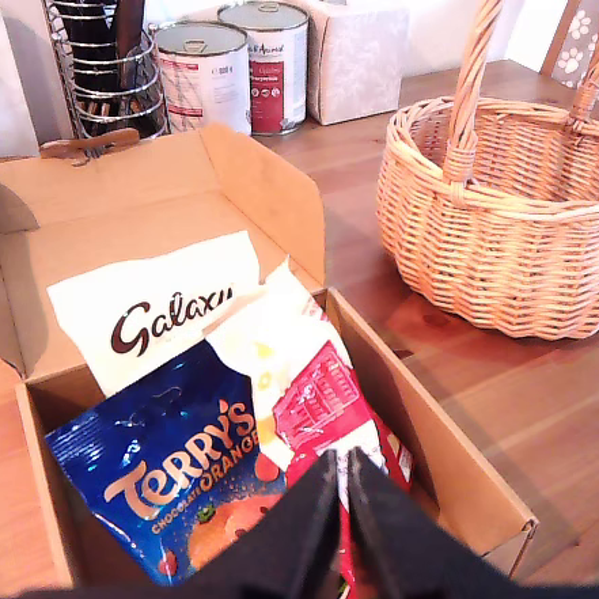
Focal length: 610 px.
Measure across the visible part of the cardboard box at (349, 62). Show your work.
Real size ~ 12.0 cm
Edge pixels: (309, 62), (404, 62)
Size in pixels = 404 - 309 = 95 px
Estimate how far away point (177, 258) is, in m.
0.362
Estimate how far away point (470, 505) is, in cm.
31.3
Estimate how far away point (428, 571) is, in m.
0.081
